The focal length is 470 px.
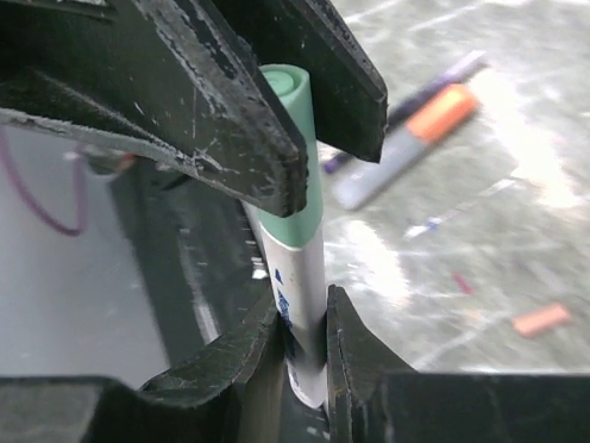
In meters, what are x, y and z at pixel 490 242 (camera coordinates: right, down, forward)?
(0.131, 0.014, 0.305)

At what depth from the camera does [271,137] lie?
6.2 centimetres

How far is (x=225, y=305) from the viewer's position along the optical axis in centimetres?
39.3

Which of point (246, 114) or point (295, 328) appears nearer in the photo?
point (246, 114)

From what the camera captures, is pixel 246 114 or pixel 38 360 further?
pixel 38 360

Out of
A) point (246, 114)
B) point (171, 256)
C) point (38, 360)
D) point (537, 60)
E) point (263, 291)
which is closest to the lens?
point (246, 114)

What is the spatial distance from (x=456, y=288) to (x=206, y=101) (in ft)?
0.922

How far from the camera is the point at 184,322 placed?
1.343 ft

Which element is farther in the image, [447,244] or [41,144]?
[41,144]

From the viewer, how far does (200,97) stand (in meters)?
0.065

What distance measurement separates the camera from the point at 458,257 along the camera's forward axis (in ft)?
1.027

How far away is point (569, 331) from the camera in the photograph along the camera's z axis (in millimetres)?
274

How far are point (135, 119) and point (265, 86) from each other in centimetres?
3.2

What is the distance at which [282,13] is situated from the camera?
2.63 inches

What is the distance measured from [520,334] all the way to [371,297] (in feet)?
0.337

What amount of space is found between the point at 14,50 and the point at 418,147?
276mm

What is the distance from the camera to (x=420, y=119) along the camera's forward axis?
32.6 cm

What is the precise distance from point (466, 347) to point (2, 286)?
1.655 ft

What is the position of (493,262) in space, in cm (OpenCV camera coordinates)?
(13.2, 2.7, 30.2)

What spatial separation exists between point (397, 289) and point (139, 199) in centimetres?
26.6

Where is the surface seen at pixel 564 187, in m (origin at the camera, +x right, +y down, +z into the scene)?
(0.173, -0.022, 0.289)

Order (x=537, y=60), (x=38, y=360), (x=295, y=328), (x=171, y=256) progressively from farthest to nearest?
1. (x=38, y=360)
2. (x=171, y=256)
3. (x=537, y=60)
4. (x=295, y=328)

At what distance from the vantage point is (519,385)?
0.106ft
